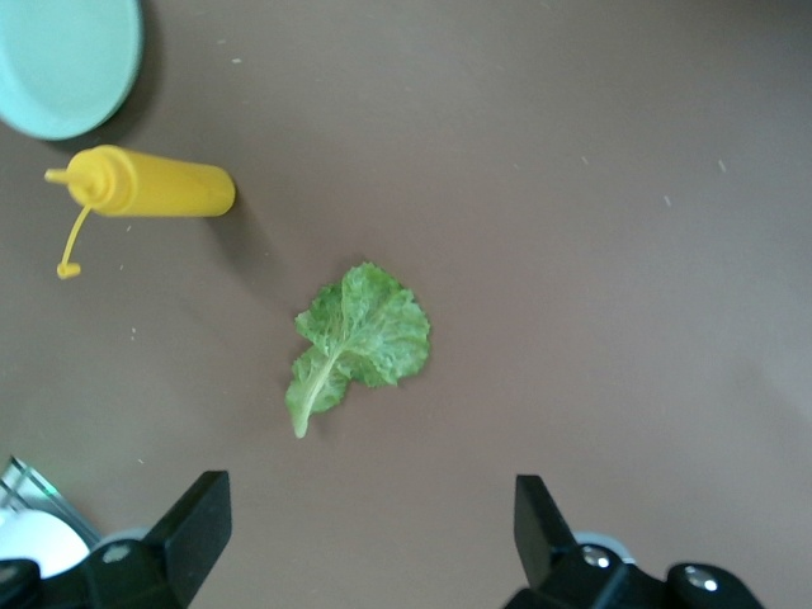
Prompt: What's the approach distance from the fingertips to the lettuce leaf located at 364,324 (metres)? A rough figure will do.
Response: 0.28 metres

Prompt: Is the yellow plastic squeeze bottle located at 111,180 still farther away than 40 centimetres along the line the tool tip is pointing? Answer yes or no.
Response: no

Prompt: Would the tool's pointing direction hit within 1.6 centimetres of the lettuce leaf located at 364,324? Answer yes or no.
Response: no

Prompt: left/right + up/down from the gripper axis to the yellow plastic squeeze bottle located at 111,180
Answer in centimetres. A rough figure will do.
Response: left 19 centimetres; up 13 centimetres

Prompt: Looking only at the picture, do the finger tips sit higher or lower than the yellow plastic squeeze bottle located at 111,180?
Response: lower

